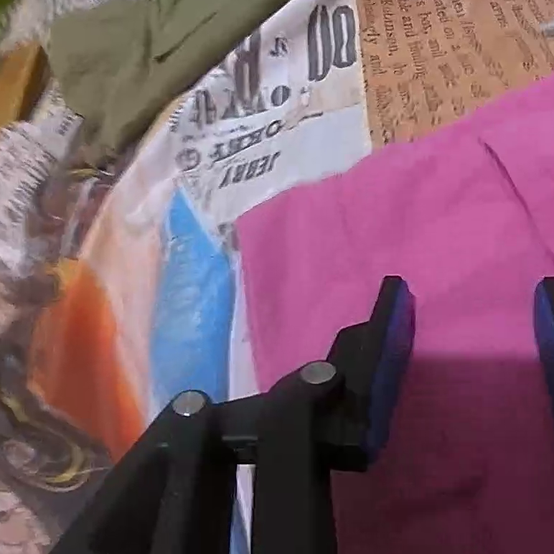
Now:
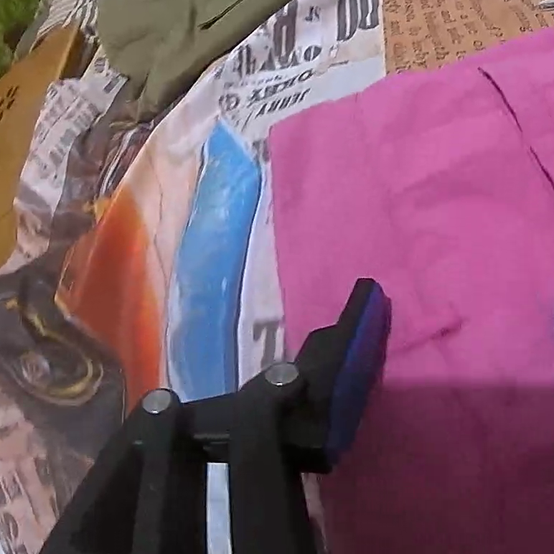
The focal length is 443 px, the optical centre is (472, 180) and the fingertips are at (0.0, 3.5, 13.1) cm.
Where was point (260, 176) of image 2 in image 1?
[231, 277]
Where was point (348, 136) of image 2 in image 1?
[330, 226]
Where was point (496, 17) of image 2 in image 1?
[492, 47]
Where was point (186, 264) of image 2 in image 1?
[161, 373]
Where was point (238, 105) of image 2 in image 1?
[199, 164]
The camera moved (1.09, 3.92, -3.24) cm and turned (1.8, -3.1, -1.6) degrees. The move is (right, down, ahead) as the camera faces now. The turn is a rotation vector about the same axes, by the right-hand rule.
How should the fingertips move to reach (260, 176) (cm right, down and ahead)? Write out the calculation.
Same point in image 1: (231, 277)
Lens distortion: too large to triangulate
Estimated depth ≈ 18.4 cm
Right of the camera ≈ -9.6 cm
Down from the camera ≈ -0.2 cm
Offset = (right, down, depth) − fingertips = (-9.6, -0.2, 18.4) − (0.0, 3.5, 13.1) = (-9.6, -3.7, 5.3) cm
Between the fingers? no
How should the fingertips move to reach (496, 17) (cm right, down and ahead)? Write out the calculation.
Same point in image 1: (492, 47)
Lens distortion: too large to triangulate
Estimated depth ≈ 26.2 cm
Right of the camera ≈ 1.5 cm
Down from the camera ≈ -10.1 cm
Offset = (right, down, depth) − fingertips = (1.5, -10.1, 26.2) − (0.0, 3.5, 13.1) = (1.5, -13.6, 13.1) cm
Between the fingers? no
